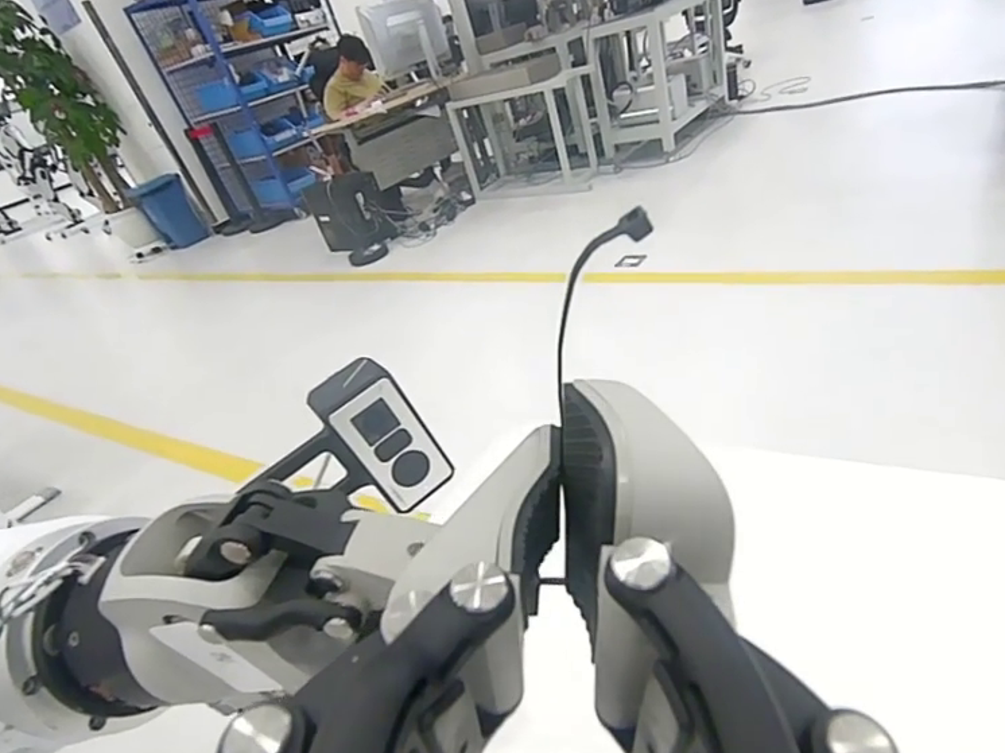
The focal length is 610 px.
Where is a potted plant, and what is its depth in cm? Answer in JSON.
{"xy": [12, 43], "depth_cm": 420.1}
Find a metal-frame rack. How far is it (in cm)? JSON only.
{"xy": [245, 103], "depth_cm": 446.2}
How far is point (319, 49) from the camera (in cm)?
422.7
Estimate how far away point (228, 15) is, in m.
4.380
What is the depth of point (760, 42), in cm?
522.9
